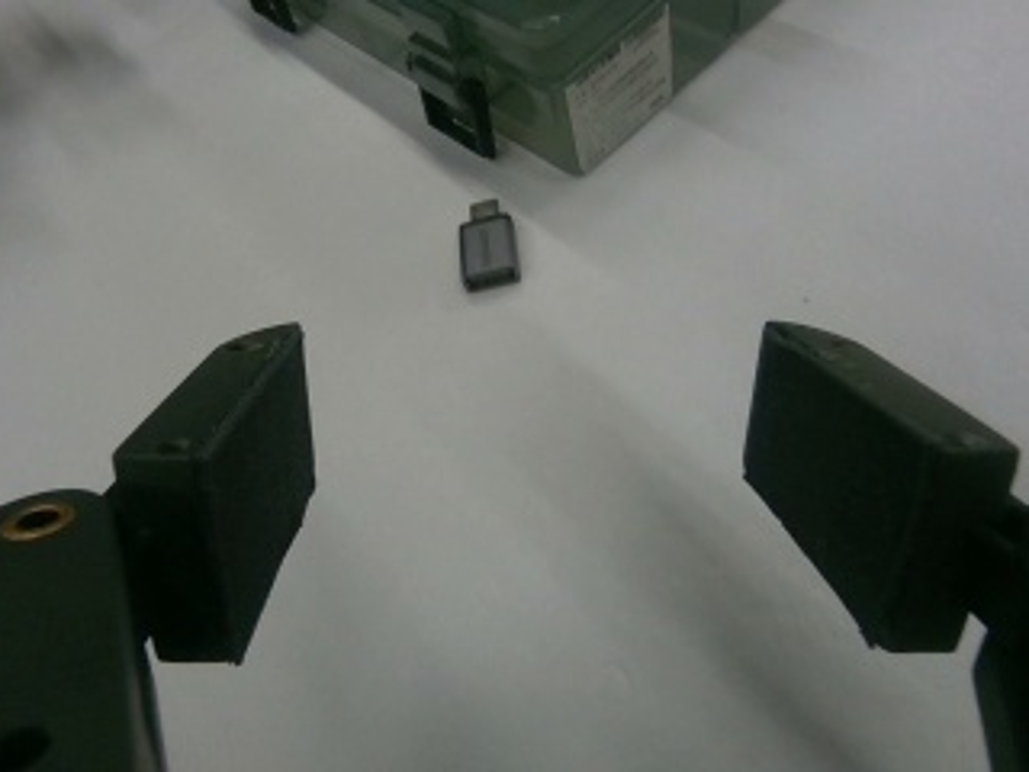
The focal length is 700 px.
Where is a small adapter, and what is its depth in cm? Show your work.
Position in the image: (487, 252)
Opposite edges: (462, 247), (516, 243)
Apparent size = √((516 − 462)² + (247 − 243)²) = 54 px
Actual size ≈ 1.4 cm
Distance = focal length × actual size / apparent size = 700 × 1.4 / 54 = 18.1 cm
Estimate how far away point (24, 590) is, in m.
0.061
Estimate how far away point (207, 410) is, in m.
0.077
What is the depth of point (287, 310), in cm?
19.7
